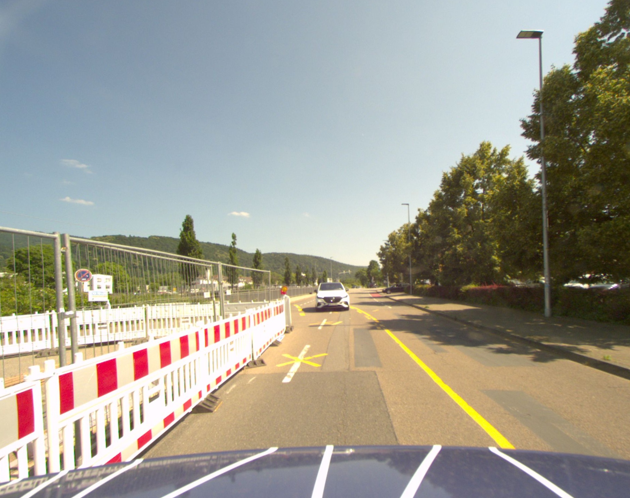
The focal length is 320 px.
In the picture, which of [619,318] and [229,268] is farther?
[229,268]

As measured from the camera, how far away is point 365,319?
46.1 ft

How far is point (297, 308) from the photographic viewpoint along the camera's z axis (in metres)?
22.4

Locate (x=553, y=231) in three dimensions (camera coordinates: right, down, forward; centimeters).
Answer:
(841, -61, 1088)

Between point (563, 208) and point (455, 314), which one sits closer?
point (563, 208)

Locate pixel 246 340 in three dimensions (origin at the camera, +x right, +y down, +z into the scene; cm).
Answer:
(-126, 172, 588)

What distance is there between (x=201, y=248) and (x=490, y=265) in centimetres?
1840

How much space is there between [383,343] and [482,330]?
3.85 meters

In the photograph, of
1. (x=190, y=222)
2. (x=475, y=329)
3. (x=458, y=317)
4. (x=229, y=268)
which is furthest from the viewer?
(x=229, y=268)

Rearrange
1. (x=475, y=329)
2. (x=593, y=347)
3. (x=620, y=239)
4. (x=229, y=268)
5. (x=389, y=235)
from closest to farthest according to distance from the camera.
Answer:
1. (x=593, y=347)
2. (x=620, y=239)
3. (x=475, y=329)
4. (x=229, y=268)
5. (x=389, y=235)

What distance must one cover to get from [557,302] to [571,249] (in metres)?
1.91

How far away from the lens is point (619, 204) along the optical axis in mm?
9124

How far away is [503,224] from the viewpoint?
14.9m

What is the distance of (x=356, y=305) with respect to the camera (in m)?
23.3

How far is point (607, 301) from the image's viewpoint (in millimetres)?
8592

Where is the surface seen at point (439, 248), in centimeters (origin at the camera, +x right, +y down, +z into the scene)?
(969, 1, 2423)

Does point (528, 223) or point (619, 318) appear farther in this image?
point (528, 223)

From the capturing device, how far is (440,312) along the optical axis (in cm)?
1516

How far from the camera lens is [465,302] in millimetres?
19022

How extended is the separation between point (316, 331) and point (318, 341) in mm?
1877

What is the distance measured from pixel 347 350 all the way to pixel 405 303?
16046mm

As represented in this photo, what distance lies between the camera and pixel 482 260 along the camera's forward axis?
783 inches

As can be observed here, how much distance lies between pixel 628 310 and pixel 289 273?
41.7 m
